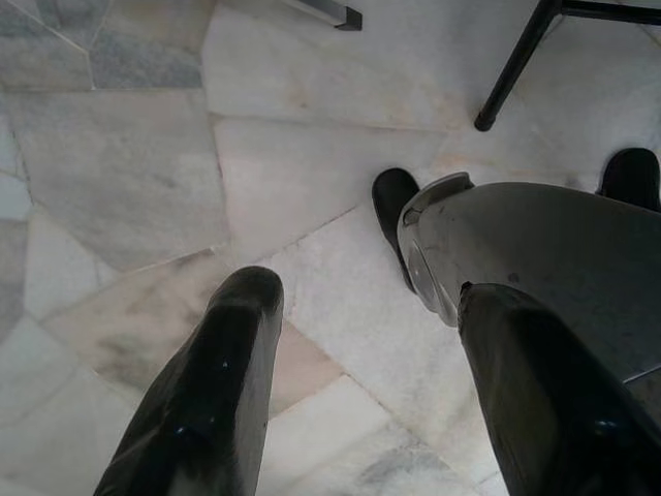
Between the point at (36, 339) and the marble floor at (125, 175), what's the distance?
0.340 meters
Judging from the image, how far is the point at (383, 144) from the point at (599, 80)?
0.312 meters
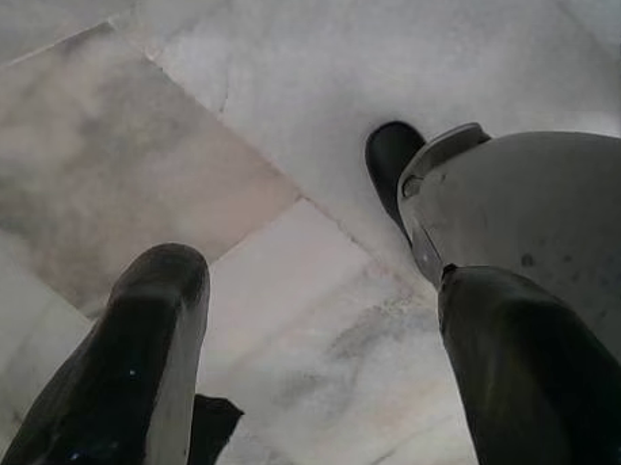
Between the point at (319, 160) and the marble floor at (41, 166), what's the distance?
0.336 meters
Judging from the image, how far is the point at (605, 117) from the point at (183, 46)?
0.464 meters
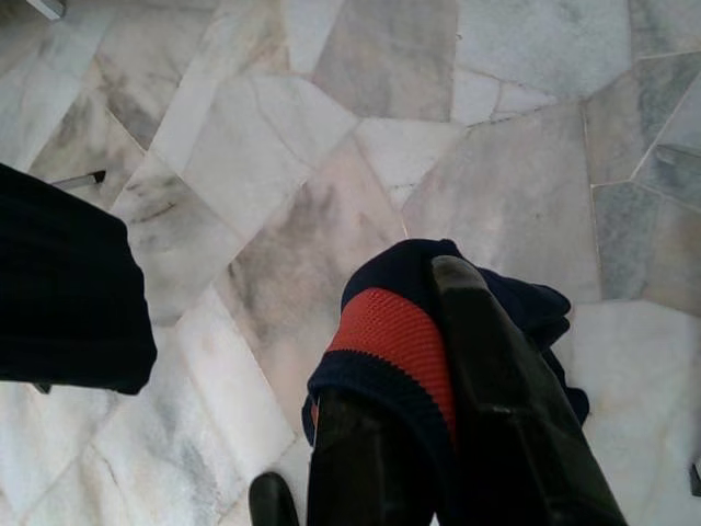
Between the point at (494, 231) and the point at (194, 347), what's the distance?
0.563 meters
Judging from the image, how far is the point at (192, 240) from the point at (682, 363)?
0.820 meters
